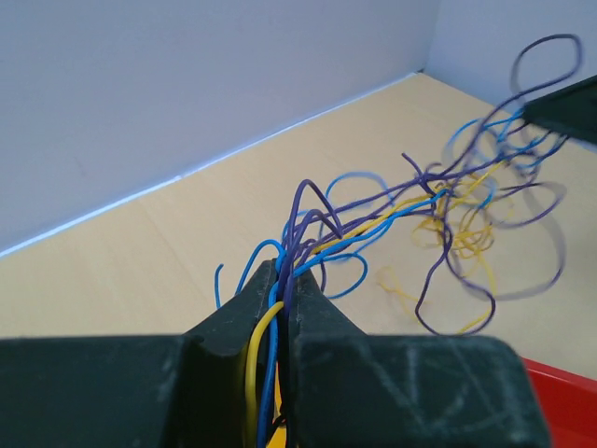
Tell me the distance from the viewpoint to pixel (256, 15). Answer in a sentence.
From where the picture was taken, pixel (256, 15) is about 46.2cm away.
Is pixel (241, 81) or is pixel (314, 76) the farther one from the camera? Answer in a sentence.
Looking at pixel (241, 81) and pixel (314, 76), the one further back is pixel (314, 76).
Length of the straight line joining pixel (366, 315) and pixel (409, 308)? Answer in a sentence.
A string stretched from pixel (366, 315) to pixel (409, 308) would measure 4.7cm.
